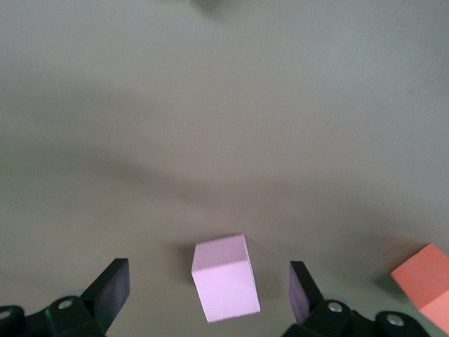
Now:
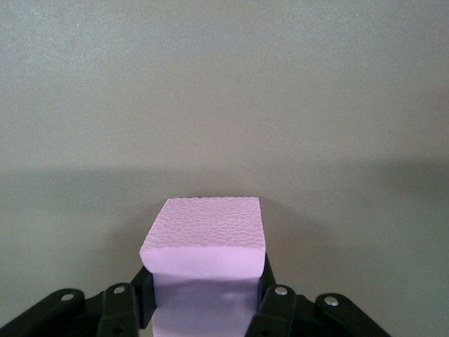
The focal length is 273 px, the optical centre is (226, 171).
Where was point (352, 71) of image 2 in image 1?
[328, 212]
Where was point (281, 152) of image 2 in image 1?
[278, 235]
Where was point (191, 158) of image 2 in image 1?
[232, 221]
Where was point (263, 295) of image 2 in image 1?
on the gripper
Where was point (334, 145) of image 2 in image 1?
[305, 241]
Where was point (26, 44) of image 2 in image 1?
[171, 136]
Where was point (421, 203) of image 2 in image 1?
[334, 281]
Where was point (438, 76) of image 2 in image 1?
[365, 229]
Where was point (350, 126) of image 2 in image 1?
[316, 235]
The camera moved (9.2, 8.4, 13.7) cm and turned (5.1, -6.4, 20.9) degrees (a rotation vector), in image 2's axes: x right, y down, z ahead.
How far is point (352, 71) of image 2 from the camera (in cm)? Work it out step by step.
In image 1: (328, 212)
Lens distortion: small
Corrected for the turn = (328, 212) rotated by (-5.1, 6.4, -20.9) degrees = (378, 192)
Parallax in y = 192 − 71 = 121 px
Pixels from centre = 192 − 171 = 21 px
Depth = (focal length × move down − pixels from centre × move ahead) / parallax = (273 × 8.4 − 21 × 13.7) / 121 = (2293.2 − 287.7) / 121 = 2005.5 / 121 = 16.6 cm
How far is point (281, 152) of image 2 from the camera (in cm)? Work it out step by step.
In image 1: (278, 235)
Lens distortion: small
Corrected for the turn = (278, 235) rotated by (-5.1, 6.4, -20.9) degrees = (337, 233)
Parallax in y = 233 − 152 = 81 px
Pixels from centre = 233 − 171 = 62 px
Depth = (focal length × move down − pixels from centre × move ahead) / parallax = (273 × 8.4 − 62 × 13.7) / 81 = (2293.2 − 849.4) / 81 = 1443.8 / 81 = 17.8 cm
